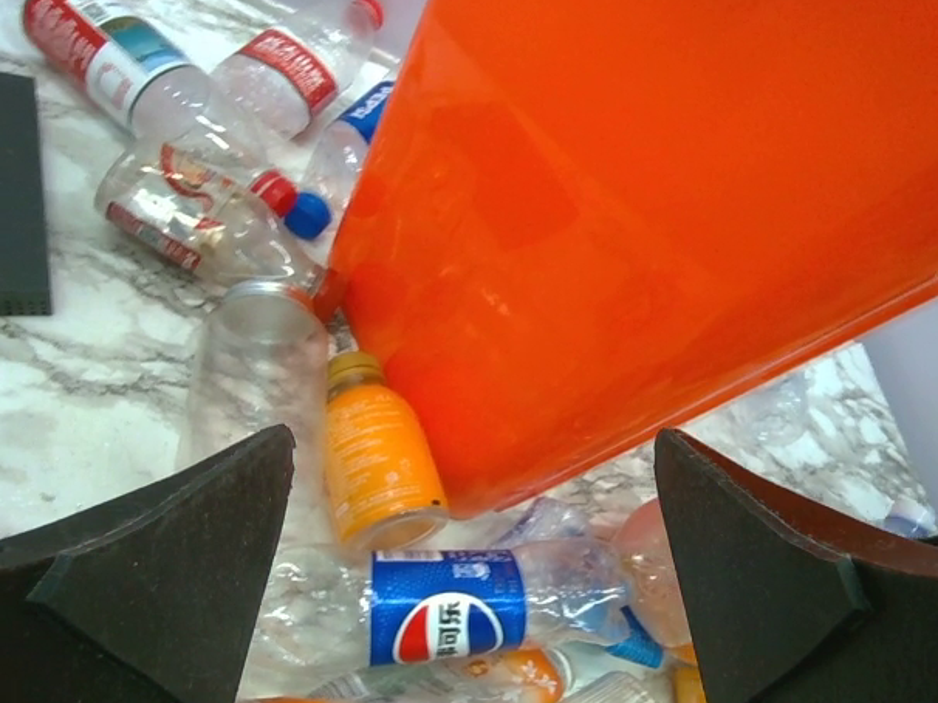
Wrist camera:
Q: From fingertips to the orange juice bottle at (383, 482), what's the distance (m)? Number only.
A: 0.189
